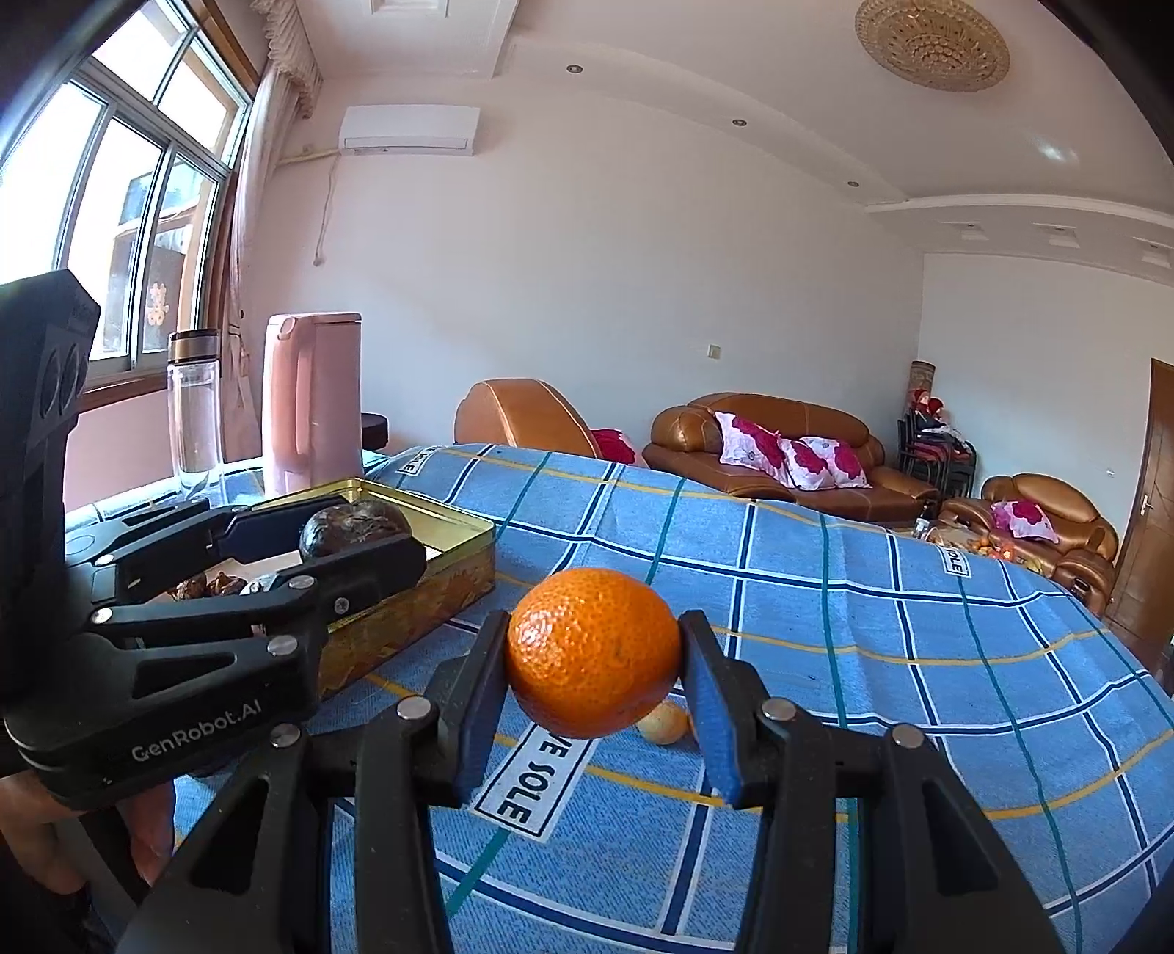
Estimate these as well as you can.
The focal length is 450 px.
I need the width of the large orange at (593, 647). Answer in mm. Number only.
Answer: 40
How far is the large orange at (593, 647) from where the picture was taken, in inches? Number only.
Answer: 3.7
